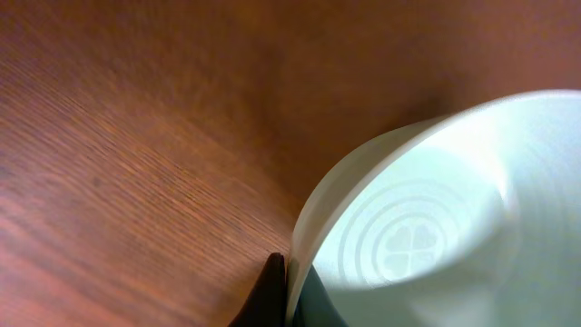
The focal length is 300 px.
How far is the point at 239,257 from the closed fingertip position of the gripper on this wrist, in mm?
47

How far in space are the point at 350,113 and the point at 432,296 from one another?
9.8cm

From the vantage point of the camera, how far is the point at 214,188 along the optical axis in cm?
12.8

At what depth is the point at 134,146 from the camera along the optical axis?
12.1 cm

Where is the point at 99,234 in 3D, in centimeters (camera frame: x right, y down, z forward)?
(-8.2, 3.0, 12.5)

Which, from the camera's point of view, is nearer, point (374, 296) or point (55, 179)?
point (55, 179)

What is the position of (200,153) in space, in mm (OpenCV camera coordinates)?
(-39, -5, 125)

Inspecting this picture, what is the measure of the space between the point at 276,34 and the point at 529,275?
15.9cm

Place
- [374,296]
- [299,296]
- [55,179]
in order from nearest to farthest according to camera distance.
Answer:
[299,296]
[55,179]
[374,296]

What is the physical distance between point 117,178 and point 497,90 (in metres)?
0.177

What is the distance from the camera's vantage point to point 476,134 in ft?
0.422

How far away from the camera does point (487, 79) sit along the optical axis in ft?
0.451

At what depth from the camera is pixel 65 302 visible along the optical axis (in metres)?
0.128

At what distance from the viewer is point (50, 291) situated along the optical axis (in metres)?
0.126

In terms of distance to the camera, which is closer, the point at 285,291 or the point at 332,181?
the point at 285,291

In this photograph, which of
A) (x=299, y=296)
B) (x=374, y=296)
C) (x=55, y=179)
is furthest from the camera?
(x=374, y=296)

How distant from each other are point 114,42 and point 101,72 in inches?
0.51

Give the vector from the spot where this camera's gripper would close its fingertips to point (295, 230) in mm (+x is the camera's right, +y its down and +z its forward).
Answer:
(3, -3, 41)

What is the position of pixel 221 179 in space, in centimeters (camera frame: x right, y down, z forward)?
(-3.0, 0.6, 12.8)

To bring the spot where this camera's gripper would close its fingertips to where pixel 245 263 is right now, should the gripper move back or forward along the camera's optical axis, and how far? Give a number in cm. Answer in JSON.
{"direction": "forward", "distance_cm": 4.1}

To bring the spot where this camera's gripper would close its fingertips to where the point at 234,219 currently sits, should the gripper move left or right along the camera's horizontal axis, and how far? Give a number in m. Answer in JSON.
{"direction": "left", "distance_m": 0.024}

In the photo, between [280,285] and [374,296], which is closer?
[280,285]

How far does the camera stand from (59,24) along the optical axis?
110mm

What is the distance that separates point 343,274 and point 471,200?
0.229ft

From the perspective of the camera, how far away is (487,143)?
0.130 metres

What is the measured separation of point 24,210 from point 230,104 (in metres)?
0.094

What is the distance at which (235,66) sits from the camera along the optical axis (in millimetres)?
121
